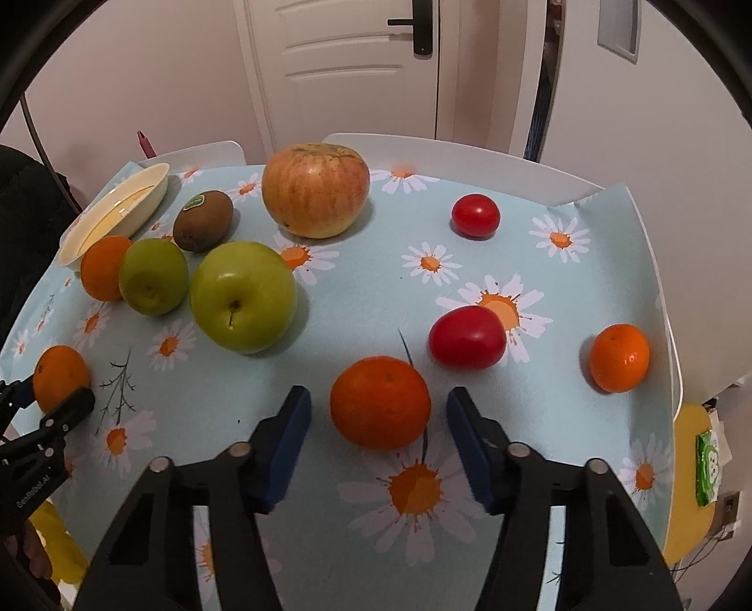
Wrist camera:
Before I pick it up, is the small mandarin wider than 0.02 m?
Yes
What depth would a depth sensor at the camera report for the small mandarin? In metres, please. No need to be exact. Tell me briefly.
Depth: 0.09 m.
